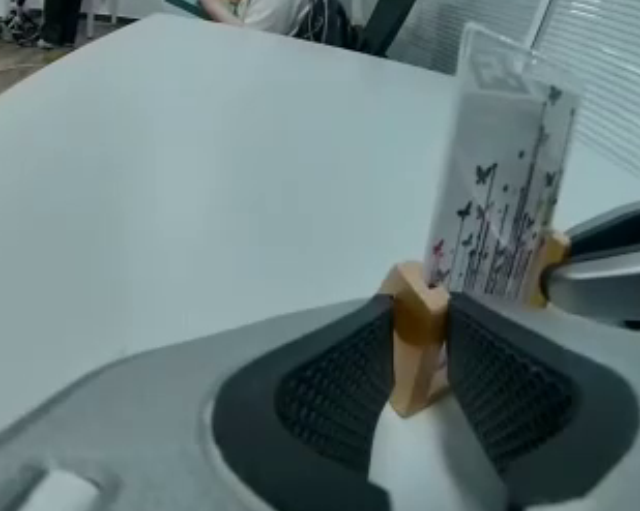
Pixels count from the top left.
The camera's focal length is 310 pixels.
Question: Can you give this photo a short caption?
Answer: A robot gripper at work over a white table in an indoor room.

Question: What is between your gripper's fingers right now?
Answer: My fingers are closed on a light-brown, wooden-looking piece at the edge of a clear panel with a butterfly pattern.

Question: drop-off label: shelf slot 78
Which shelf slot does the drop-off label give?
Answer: The label gives shelf slot 78.

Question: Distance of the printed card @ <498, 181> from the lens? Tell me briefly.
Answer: From the viewpoint of this photo, the printed card @ <498, 181> is 94 millimetres away.

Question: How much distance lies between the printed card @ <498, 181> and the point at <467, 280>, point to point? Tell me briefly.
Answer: The 3D distance between the printed card @ <498, 181> and the point at <467, 280> comes to 39 millimetres.

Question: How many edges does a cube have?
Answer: A cube has 12 edges.

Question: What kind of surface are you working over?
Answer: I'm working over a smooth, plain white tabletop.

